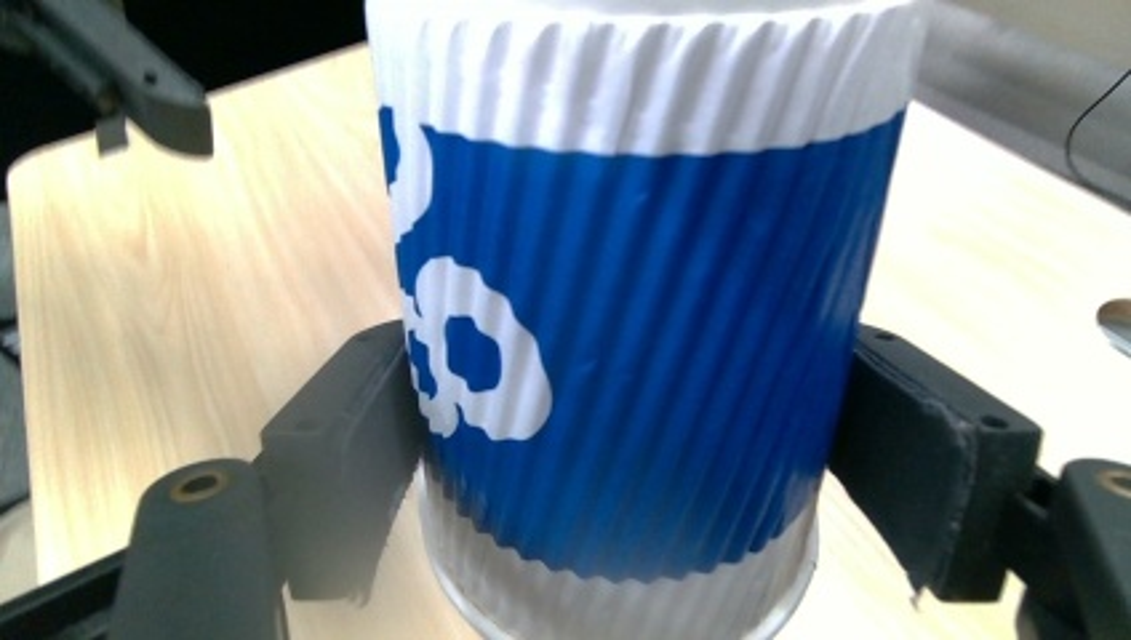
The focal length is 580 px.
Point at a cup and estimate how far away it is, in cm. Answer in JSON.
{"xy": [628, 332], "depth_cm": 5.7}
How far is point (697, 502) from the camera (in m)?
0.067
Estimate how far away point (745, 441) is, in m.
0.065
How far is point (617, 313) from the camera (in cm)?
5.7
